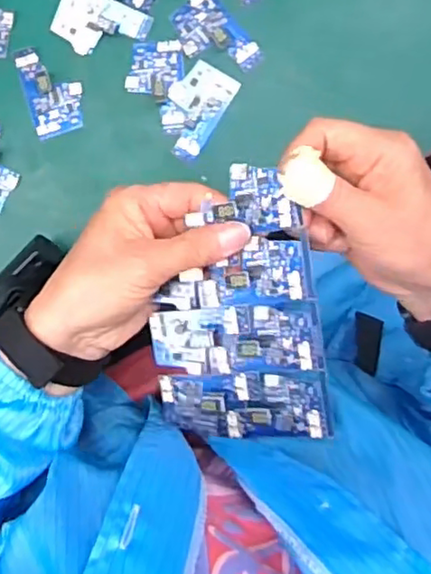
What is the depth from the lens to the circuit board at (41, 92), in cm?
41.6
